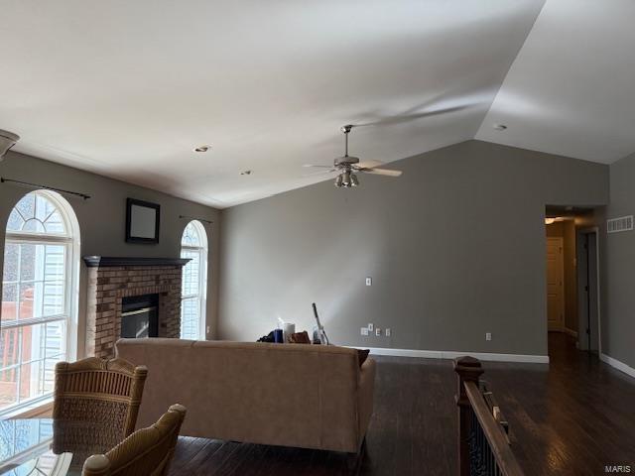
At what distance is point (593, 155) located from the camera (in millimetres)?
6227

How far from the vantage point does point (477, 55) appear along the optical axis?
3.82 metres

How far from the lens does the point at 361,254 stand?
7289 mm

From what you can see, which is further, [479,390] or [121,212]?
[121,212]

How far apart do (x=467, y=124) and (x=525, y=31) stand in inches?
99.0

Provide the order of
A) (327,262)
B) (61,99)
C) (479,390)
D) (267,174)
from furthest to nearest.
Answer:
(327,262) → (267,174) → (61,99) → (479,390)

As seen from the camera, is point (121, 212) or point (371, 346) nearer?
point (121, 212)

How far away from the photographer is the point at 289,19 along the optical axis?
2.61m

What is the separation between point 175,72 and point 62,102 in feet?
2.85

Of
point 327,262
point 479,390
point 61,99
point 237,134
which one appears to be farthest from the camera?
point 327,262

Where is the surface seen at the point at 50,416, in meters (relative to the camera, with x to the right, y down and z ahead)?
(-2.53, 1.68, 4.11)

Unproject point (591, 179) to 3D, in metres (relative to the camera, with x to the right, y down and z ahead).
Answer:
(4.13, -0.87, 6.54)

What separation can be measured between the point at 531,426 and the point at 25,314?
15.7 ft

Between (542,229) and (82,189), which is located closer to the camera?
(82,189)

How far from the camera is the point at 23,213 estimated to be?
13.1ft

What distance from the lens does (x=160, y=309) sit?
19.5 ft

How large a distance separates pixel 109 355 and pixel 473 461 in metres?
3.99

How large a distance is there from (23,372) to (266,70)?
350 centimetres

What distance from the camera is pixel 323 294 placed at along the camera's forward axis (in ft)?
24.4

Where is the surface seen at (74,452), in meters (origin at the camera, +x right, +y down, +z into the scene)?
(-0.94, 0.83, 1.69)

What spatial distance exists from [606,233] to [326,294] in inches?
173

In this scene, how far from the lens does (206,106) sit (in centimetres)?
363

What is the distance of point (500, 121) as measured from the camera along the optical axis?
584cm
